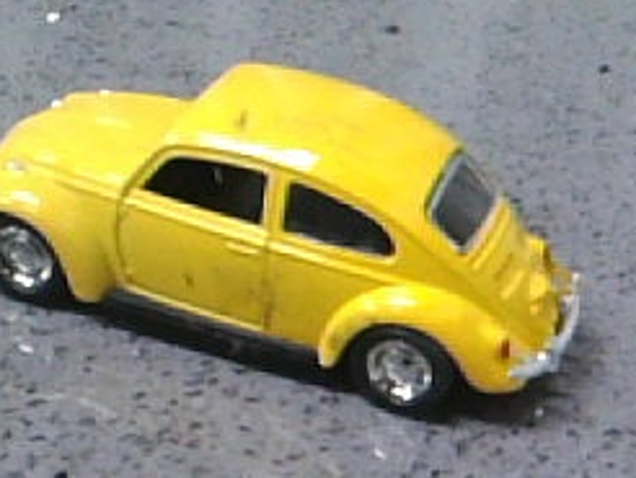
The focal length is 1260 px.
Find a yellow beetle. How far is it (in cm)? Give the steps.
Location: (290, 205)
Endpoints: (6, 137), (578, 308)
Apparent size = √((578 − 6)² + (308 − 137)²) = 597 px
Physical size ≈ 10.4 cm
Depth = focal length × physical size ÷ apparent size = 1260 × 10.4 ÷ 597 = 21.9 cm
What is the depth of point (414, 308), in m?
0.207
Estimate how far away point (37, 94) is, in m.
0.281
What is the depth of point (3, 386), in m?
0.202
